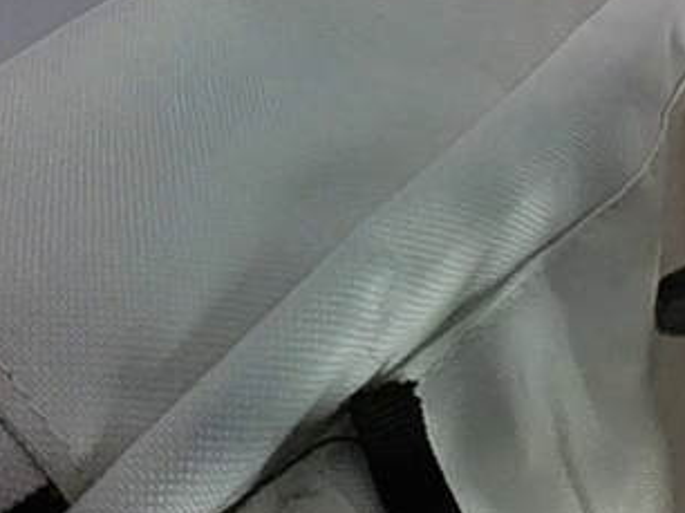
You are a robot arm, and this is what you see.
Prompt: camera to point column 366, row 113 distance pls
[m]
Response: 0.120 m

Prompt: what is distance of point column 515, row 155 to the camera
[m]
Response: 0.122 m

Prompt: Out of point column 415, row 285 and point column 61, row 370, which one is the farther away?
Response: Point column 415, row 285

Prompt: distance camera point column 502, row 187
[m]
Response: 0.120 m

